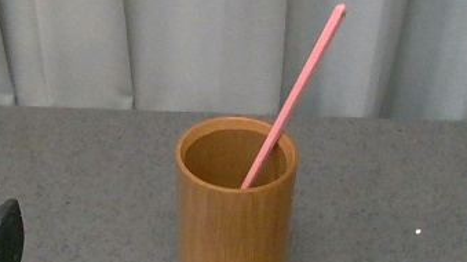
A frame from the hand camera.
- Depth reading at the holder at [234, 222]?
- Approximately 0.344 m.
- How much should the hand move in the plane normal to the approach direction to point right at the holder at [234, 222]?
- 0.018 m right, then 0.174 m down.
